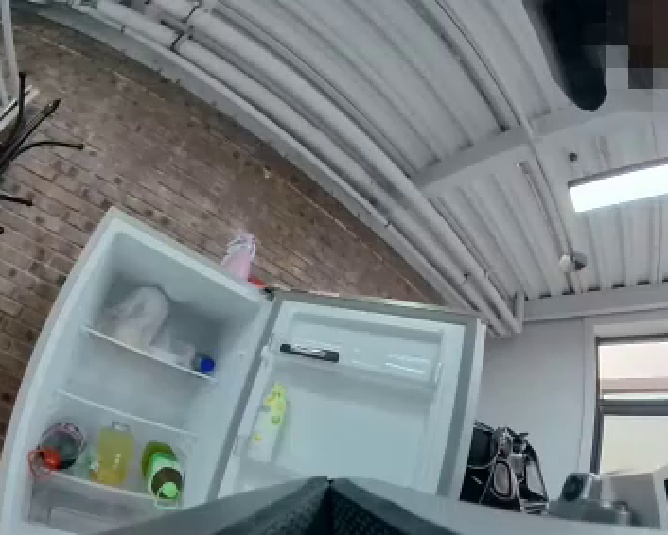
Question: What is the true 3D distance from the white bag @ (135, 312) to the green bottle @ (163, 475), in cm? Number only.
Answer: 50.2

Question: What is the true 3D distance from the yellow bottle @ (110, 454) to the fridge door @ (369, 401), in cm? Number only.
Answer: 73.2

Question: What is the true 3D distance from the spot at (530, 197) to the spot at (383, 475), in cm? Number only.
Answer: 233.5

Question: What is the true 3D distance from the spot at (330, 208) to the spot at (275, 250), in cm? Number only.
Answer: 56.5

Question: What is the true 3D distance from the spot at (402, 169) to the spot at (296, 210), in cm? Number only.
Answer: 89.6

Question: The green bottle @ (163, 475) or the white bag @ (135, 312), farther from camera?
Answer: white bag

